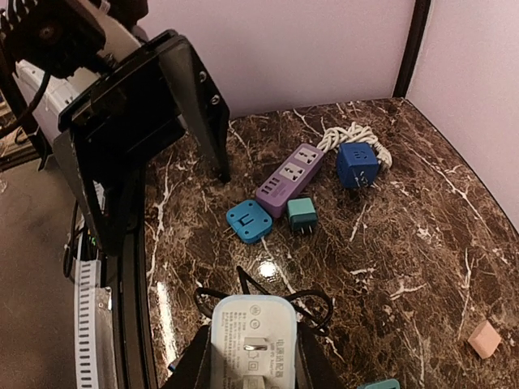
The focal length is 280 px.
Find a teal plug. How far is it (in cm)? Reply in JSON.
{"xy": [302, 215], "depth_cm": 42.0}
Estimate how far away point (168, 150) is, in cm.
56.8
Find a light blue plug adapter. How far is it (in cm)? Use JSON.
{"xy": [253, 339], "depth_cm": 8.0}
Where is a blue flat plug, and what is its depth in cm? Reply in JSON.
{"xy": [249, 221], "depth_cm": 43.1}
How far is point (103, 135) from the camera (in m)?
0.154
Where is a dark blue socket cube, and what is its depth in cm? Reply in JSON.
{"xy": [357, 164], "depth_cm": 44.0}
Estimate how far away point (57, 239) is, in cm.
42.8
